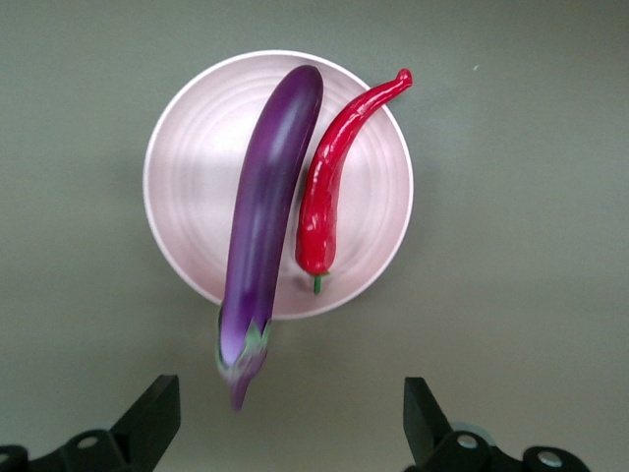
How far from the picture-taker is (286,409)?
35.5 cm

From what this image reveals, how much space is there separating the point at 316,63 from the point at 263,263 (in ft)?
0.470

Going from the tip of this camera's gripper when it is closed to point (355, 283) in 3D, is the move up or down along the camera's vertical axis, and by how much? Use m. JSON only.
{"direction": "up", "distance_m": 0.027}

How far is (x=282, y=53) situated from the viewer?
257 mm

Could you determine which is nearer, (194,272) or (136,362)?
(194,272)

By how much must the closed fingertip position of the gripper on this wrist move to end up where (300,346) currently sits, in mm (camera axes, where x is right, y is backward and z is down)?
(-5, -175, 32)

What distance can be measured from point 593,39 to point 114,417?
509 millimetres

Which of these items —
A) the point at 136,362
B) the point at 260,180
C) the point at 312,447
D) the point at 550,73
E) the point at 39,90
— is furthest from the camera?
the point at 312,447

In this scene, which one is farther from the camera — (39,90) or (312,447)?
(312,447)

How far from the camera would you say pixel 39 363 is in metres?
0.325

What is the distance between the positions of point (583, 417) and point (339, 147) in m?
0.369

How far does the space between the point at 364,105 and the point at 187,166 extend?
136 mm

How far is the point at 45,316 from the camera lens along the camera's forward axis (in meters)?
0.314

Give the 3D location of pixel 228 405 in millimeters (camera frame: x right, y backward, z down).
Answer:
(-82, -350, 152)

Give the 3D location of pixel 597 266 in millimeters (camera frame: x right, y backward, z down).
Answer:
(251, -339, 24)

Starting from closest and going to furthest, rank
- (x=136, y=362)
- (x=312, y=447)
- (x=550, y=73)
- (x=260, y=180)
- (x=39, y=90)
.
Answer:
1. (x=260, y=180)
2. (x=39, y=90)
3. (x=550, y=73)
4. (x=136, y=362)
5. (x=312, y=447)

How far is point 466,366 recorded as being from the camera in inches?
14.03

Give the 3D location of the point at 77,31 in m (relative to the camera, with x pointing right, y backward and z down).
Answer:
(-0.168, -0.264, -0.146)

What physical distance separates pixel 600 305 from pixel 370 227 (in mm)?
235

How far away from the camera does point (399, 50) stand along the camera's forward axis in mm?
283

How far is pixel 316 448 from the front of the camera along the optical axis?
0.369 meters

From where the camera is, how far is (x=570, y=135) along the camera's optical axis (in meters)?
0.307

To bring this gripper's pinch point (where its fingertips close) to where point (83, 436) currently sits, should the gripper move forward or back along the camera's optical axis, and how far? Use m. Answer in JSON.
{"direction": "back", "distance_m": 0.060}

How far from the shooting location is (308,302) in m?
0.316

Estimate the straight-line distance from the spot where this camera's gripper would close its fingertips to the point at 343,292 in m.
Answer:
0.155

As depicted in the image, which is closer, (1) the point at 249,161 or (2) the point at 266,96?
(1) the point at 249,161

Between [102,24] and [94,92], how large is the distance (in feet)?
0.153
